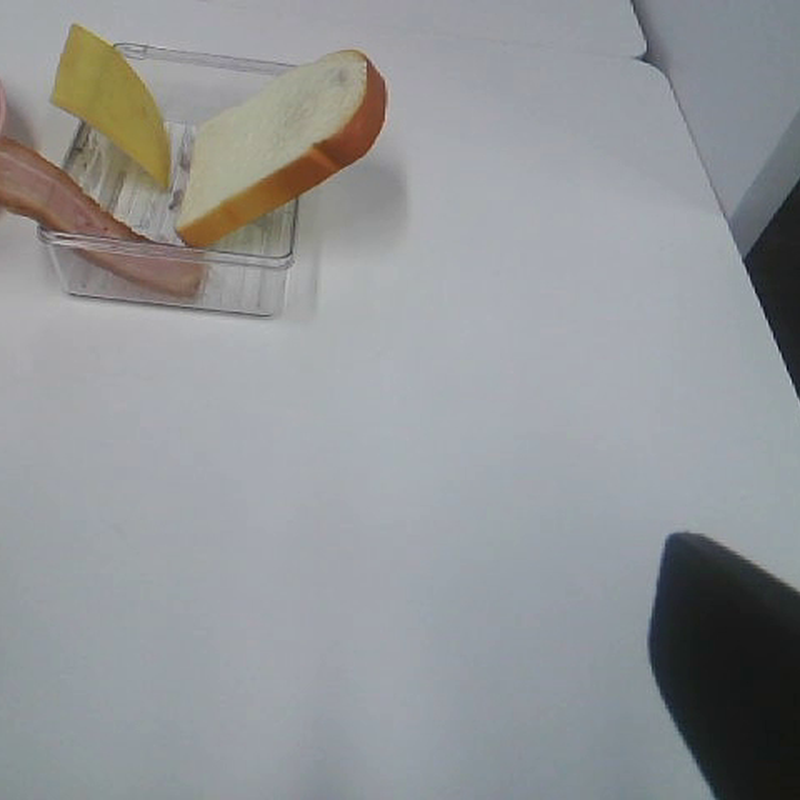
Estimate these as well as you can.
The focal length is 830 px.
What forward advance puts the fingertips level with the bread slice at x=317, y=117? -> 14.3 inches
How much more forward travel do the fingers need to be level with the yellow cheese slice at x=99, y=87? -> 16.5 inches
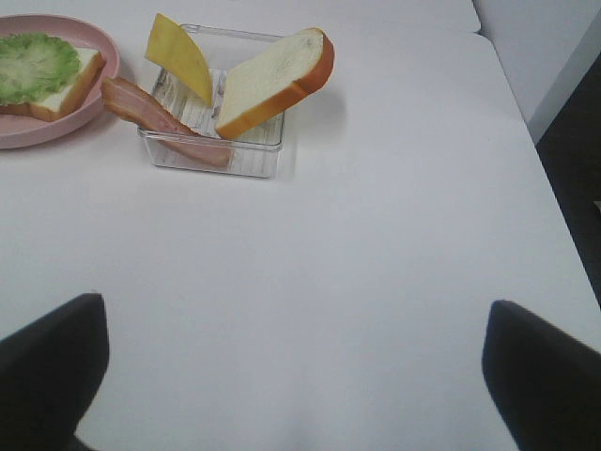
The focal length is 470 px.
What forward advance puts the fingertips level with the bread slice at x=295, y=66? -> 14.2 inches
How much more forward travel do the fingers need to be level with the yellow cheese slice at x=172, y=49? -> 16.5 inches
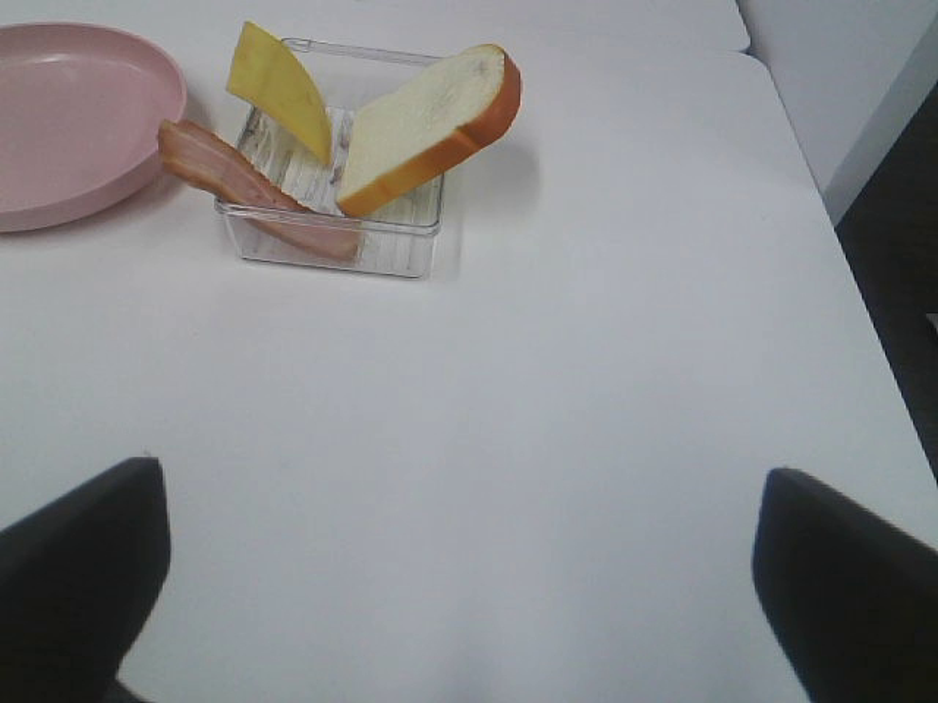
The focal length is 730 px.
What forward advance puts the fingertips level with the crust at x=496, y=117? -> 13.4 inches
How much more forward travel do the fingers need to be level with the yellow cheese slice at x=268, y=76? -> 16.5 inches
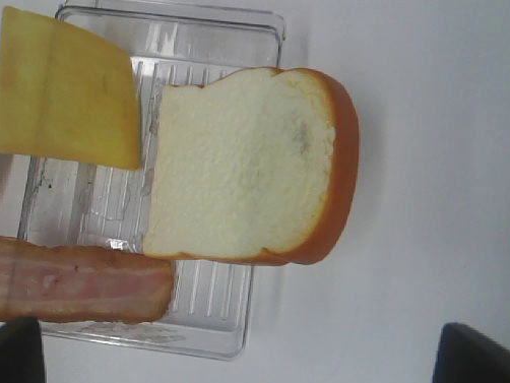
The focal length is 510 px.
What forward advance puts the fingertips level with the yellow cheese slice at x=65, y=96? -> 8.1 inches
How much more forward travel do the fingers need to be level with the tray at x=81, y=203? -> 8.6 inches
